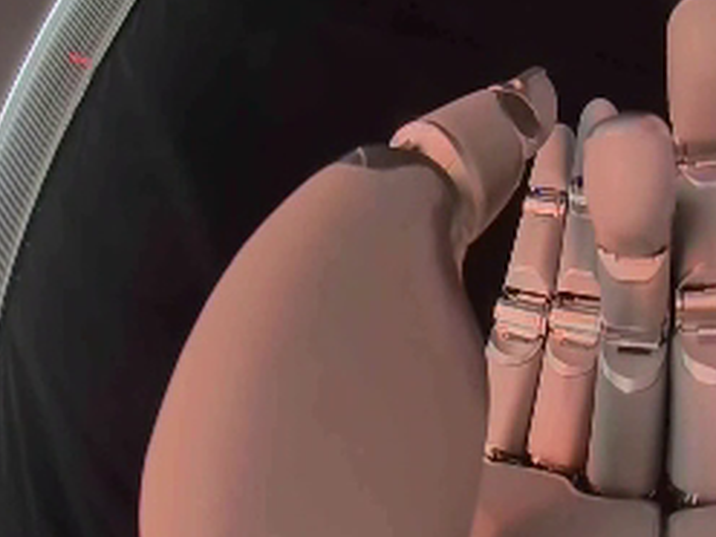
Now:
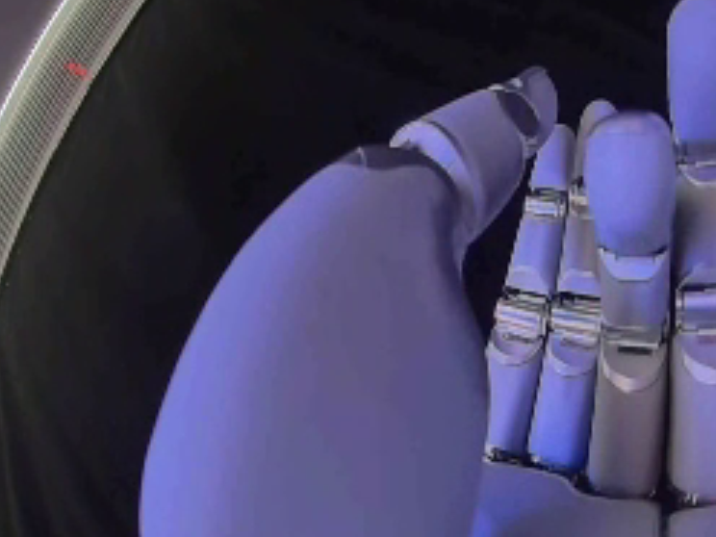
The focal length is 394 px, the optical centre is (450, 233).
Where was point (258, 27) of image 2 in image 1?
[260, 3]
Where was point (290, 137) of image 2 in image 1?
[297, 108]
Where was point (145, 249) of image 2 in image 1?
[156, 231]
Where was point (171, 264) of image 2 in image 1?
[183, 243]
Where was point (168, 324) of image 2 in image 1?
[182, 303]
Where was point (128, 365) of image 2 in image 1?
[143, 347]
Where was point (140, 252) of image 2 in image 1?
[150, 234]
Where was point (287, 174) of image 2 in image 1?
[295, 145]
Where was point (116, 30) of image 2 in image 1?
[118, 18]
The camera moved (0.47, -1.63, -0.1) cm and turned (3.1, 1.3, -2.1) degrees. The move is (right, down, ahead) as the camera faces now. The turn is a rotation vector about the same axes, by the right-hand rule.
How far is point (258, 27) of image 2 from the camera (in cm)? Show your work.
Match in image 1: (260, 3)
Lens distortion: too large to triangulate
Estimated depth ≈ 82.0 cm
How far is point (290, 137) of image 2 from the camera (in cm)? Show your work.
Match in image 1: (297, 108)
Lens distortion: too large to triangulate
Estimated depth ≈ 72.4 cm
